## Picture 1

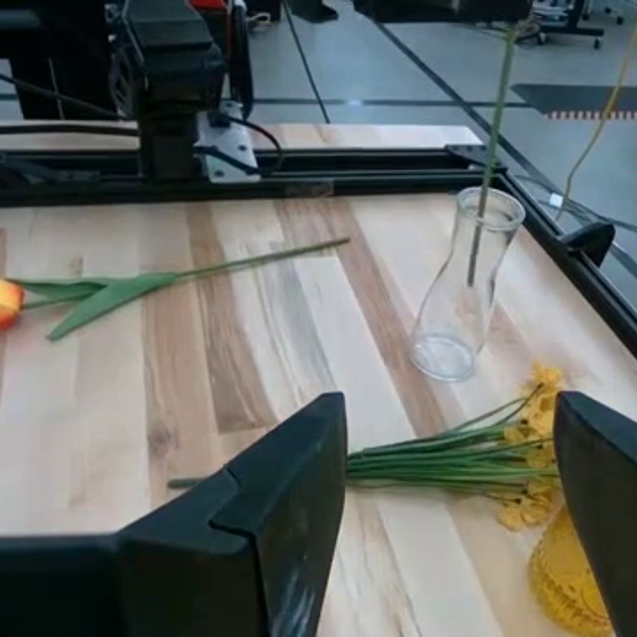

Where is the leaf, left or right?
Left.
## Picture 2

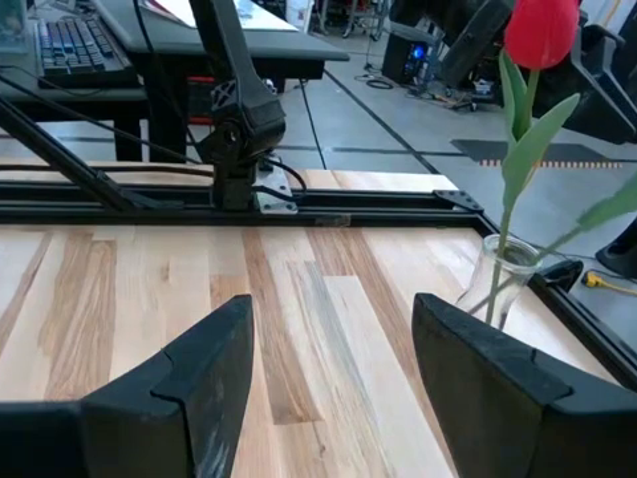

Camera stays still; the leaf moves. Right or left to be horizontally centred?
Left.
